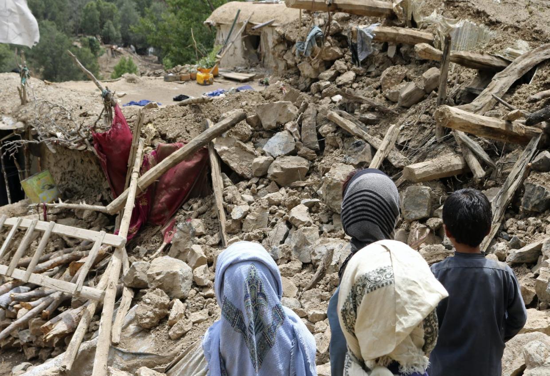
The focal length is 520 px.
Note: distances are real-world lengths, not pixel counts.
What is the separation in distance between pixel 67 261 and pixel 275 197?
3180 millimetres

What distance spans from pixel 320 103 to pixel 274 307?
555 cm

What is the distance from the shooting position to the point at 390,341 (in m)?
1.61

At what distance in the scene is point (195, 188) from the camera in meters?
7.60

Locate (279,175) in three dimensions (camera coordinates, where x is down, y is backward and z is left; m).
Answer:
(-0.16, -6.80, -0.06)

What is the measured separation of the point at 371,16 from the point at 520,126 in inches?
156

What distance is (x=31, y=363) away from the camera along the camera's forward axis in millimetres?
6430

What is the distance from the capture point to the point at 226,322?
2311 millimetres

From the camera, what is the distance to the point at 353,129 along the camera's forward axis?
6.53 m

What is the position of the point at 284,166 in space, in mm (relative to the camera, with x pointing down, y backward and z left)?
(-271, -6754, -126)

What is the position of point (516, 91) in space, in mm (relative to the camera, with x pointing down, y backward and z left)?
(-1058, -5730, -2635)

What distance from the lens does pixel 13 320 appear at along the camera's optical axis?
22.8 ft

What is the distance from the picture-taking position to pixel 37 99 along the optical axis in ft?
33.4

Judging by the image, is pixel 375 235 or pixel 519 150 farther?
pixel 519 150

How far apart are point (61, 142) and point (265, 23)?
37.2 ft

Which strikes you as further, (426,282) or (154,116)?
(154,116)

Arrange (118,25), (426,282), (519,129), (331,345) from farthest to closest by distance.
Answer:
(118,25) → (519,129) → (331,345) → (426,282)

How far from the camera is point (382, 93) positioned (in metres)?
7.19

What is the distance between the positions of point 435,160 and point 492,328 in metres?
3.25

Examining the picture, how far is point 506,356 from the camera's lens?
2.98m

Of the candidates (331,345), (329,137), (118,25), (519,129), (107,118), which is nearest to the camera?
(331,345)

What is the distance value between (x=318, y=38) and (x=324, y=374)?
5.76 m

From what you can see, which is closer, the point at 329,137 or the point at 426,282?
the point at 426,282
